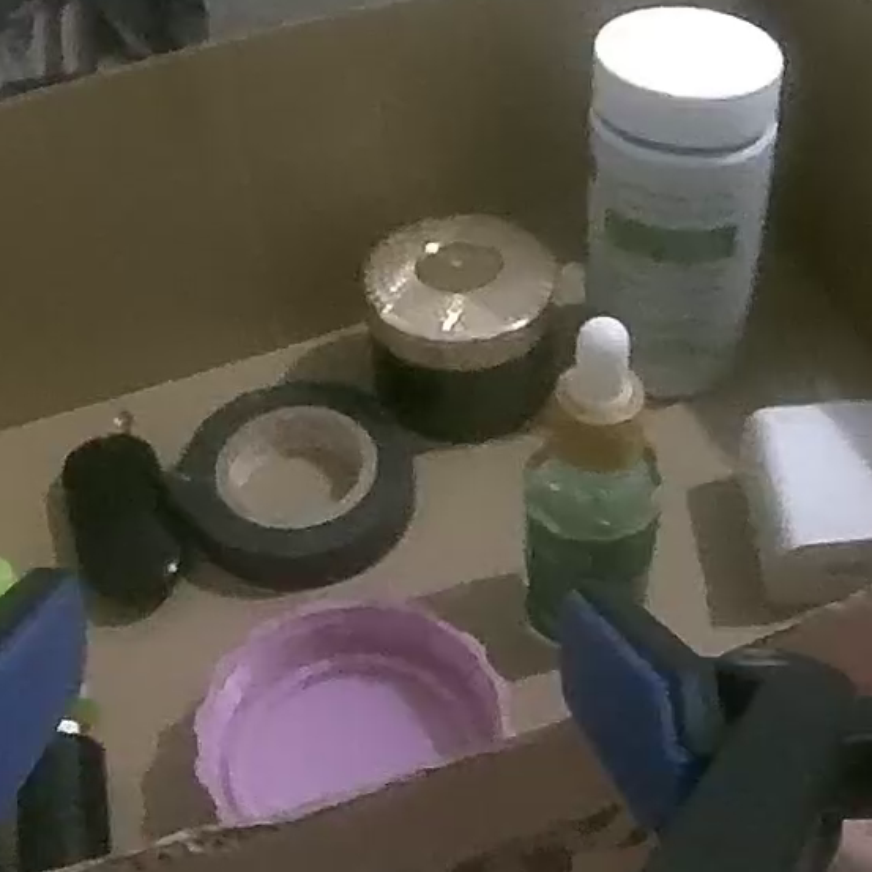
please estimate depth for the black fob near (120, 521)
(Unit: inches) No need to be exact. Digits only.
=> 12
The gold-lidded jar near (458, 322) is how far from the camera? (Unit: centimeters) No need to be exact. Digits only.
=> 31
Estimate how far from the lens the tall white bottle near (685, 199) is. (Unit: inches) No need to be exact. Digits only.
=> 11
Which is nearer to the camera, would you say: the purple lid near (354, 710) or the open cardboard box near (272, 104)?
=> purple lid
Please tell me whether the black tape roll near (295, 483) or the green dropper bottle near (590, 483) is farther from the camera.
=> black tape roll
